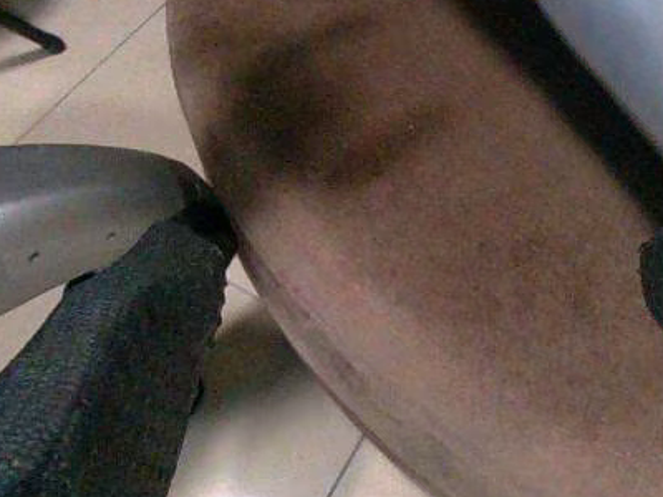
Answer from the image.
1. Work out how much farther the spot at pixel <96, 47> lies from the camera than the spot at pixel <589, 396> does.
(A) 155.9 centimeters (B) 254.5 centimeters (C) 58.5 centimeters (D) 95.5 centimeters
C
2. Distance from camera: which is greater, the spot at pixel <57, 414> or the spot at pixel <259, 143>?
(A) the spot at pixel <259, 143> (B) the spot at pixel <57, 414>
A
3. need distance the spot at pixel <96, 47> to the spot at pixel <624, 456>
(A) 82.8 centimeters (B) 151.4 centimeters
A
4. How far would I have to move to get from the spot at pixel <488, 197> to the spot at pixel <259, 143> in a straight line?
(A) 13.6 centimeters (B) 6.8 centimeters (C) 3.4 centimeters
A
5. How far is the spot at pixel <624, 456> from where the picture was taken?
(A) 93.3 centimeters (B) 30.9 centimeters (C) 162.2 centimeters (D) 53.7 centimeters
B
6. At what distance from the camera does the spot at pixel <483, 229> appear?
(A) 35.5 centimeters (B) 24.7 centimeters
A
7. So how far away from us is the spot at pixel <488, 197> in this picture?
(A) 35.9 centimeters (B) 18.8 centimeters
A
